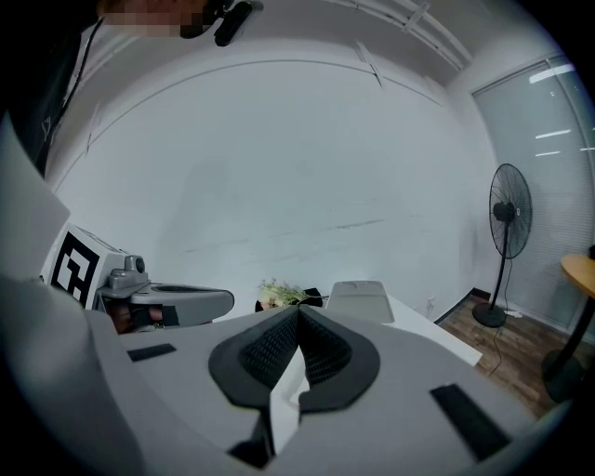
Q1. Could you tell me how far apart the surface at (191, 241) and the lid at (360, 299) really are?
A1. Approximately 0.763m.

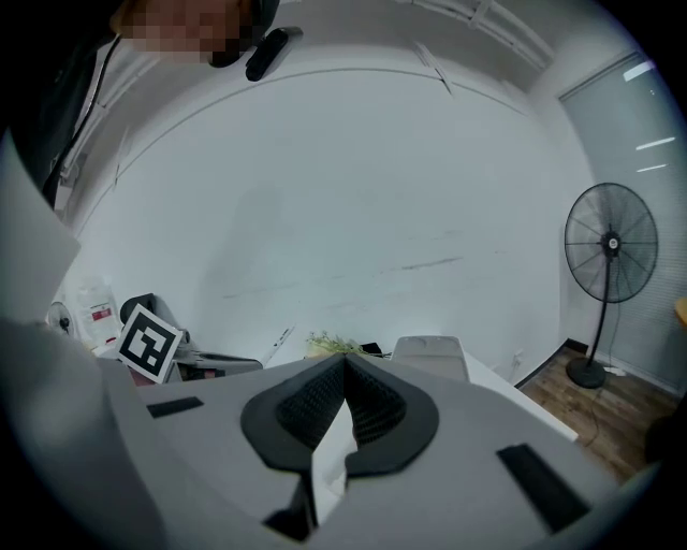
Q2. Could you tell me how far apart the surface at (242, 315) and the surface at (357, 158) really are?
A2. Approximately 0.797m.

